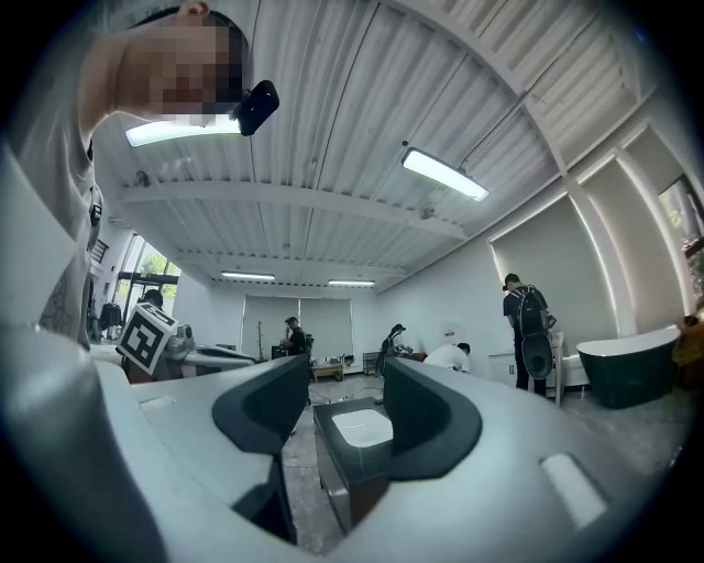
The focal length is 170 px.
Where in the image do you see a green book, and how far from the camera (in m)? I don't see a green book.
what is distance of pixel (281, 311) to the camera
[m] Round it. 4.7 meters.
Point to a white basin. (358, 428)
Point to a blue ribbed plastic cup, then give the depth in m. I don't see the blue ribbed plastic cup anywhere in the frame.
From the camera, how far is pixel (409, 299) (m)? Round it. 4.2 meters.
